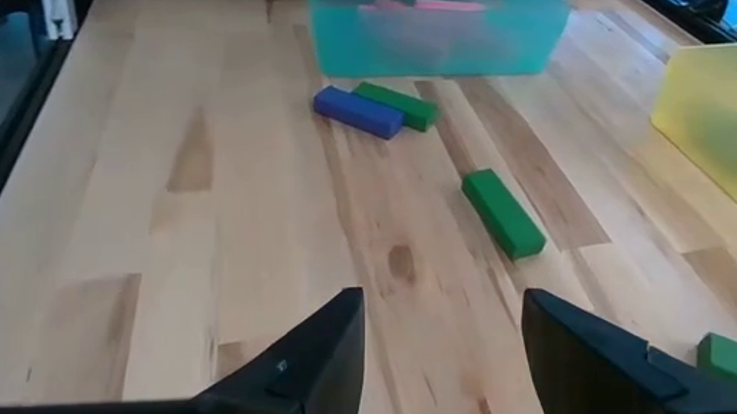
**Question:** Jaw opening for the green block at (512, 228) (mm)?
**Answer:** around 29 mm

